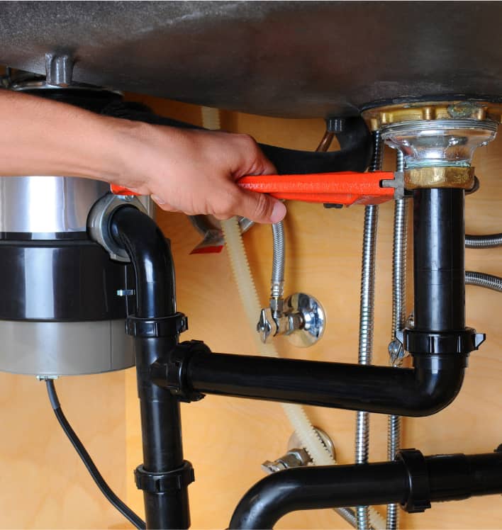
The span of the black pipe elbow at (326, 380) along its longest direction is 205 mm.
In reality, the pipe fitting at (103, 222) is 53 mm wide.
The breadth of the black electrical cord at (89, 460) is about 8 mm.
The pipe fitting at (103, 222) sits 864 mm from the camera.
